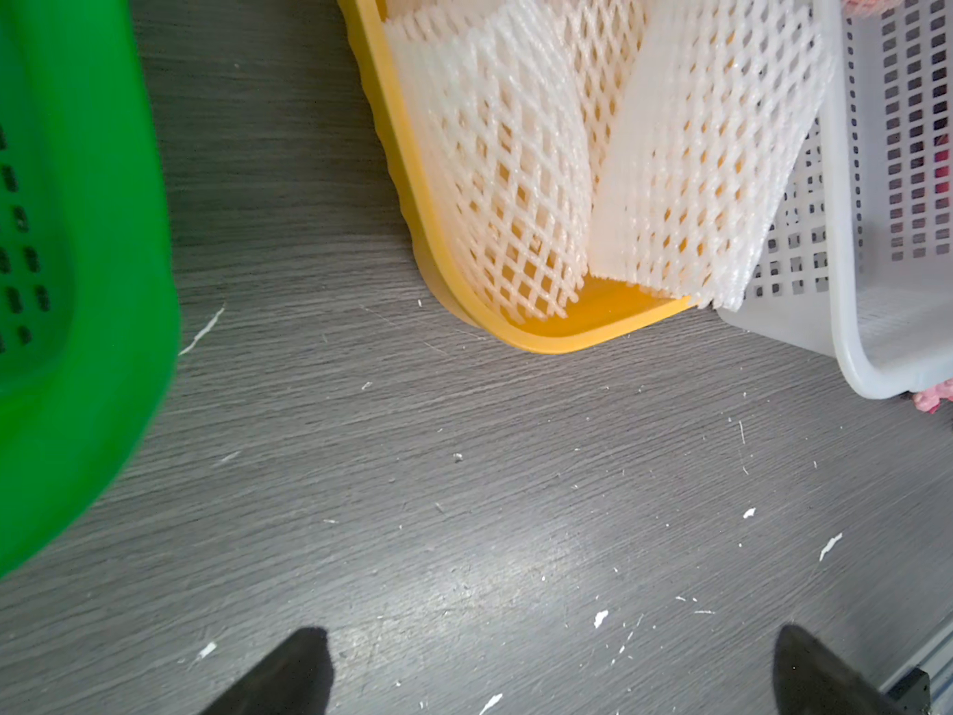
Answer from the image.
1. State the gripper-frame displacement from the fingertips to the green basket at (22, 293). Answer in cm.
Left 16.6 cm, up 4.9 cm, forward 8.3 cm.
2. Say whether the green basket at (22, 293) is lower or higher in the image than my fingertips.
Higher.
